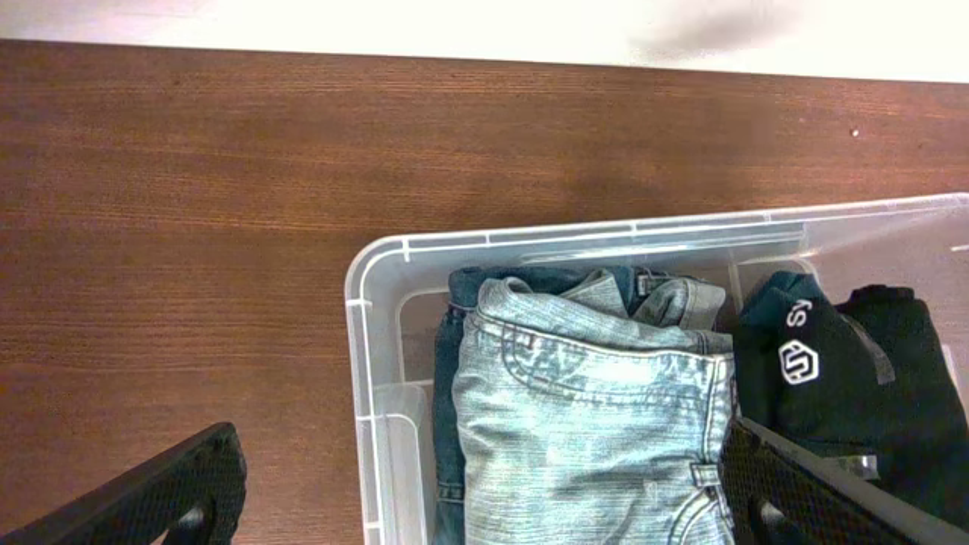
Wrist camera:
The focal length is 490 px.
How far does the black garment @ [869, 401] sit to either side of the jaws?
8.4 inches right or so.

How far is the black garment @ [869, 401] in front of your fingers, counting only the direction they point?
5.6 inches from the fingertips.

